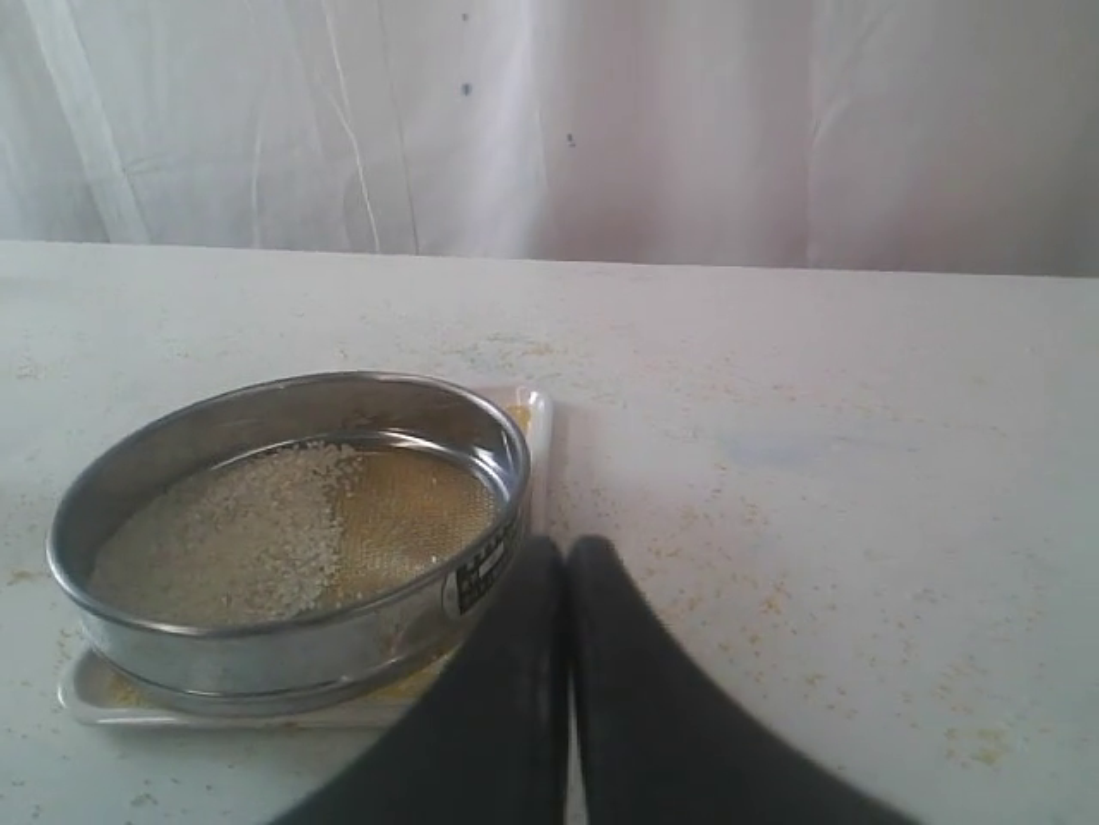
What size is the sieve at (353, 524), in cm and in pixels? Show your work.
Real size ≈ 18.6 cm
Opposite edges: (80, 610), (529, 470)
Size in the image = √((529 − 80)² + (610 − 470)²) = 470 px
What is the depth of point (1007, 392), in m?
0.522
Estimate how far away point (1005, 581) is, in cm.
37.8
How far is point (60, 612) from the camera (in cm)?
39.8
